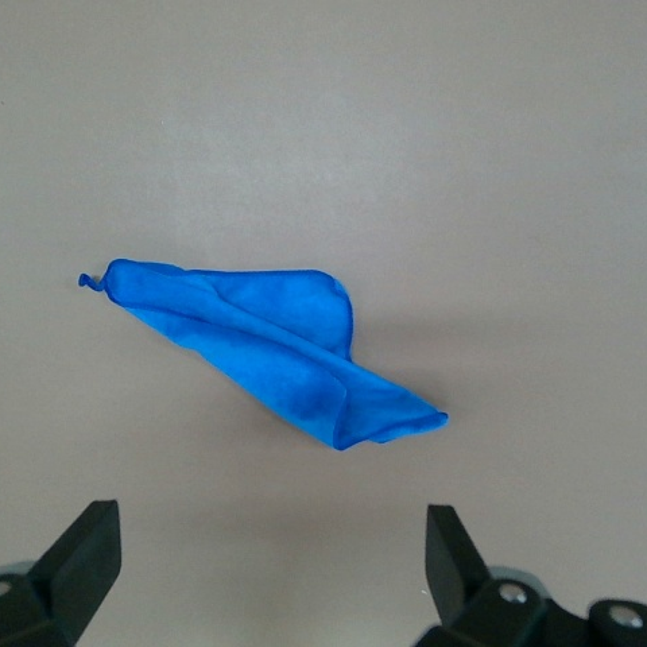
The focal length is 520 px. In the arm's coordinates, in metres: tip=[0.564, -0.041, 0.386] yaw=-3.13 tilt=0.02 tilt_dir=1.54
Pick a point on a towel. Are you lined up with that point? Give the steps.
Towel: pixel (274, 329)
Where the gripper would land: (298, 332)
Error right in the image ≈ -0.024 m
Error up in the image ≈ 0.004 m
Image right, in the arm's axes = (cos(yaw), sin(yaw)) = (cos(-3.13), sin(-3.13)) = (-1.000, -0.012)
Image up, in the arm's axes = (-sin(yaw), cos(yaw)) = (0.012, -1.000)
Move = error right * image right + error up * image up = -0.024 * (-1.000, -0.012) + 0.004 * (0.012, -1.000) = (0.024, -0.004) m
Target = tip + move = (0.564, -0.041) + (0.024, -0.004) = (0.588, -0.045) m
Distance to move = sqrt(0.024^2 + (-0.004)^2) = 0.024 m
Lined up (within 0.02 m)? 0.024 >= 0.02, so no
